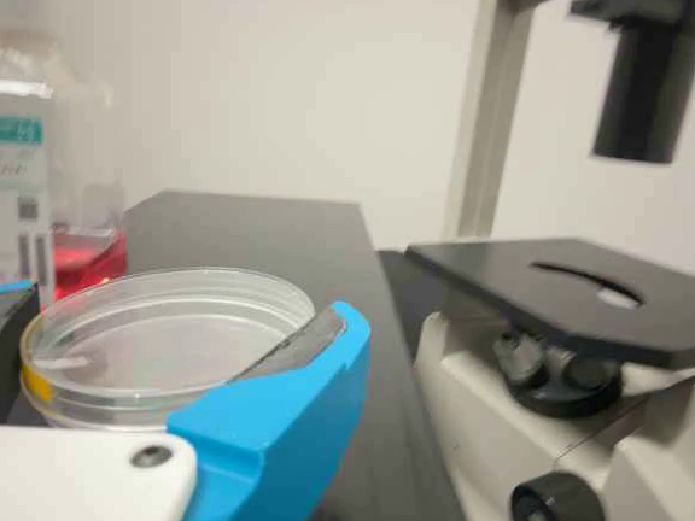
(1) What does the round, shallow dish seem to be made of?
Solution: Clear plastic
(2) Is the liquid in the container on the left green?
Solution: No, the liquid is red.
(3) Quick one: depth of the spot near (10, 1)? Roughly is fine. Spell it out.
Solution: Twenty-five centimetres.
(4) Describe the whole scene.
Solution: A gripper with blue and white parts is at a clear round dish on a dark surface, with a container of red liquid behind it on the left. On the right stands a microscope with a cream body and a flat black stage. A plain pale wall fills the background.
